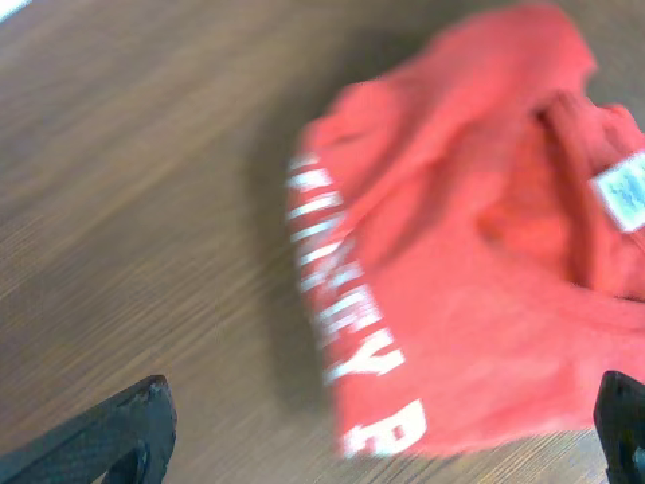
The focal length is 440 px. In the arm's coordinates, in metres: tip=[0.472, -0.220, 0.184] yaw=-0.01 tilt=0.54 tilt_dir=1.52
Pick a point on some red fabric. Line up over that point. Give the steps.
Red fabric: pixel (477, 270)
Going straight down, the gripper lands at: (380, 330)
Error right in the picture: about 0.051 m
Error up in the picture: about 0.030 m
Picture right, in the arm's axes = (cos(yaw), sin(yaw)) = (cos(-0.01), sin(-0.01)) = (1.000, -0.010)
Picture up, in the arm's axes = (-sin(yaw), cos(yaw)) = (0.010, 1.000)
Move = error right * picture right + error up * picture up = 0.051 * (1.000, -0.010) + 0.030 * (0.010, 1.000) = (0.051, 0.029) m
Target = tip + move = (0.472, -0.220) + (0.051, 0.029) = (0.523, -0.191) m
Distance to move = sqrt(0.051^2 + 0.029^2) = 0.059 m
Already lined up (within 0.02 m)? 0.059 >= 0.02, so no
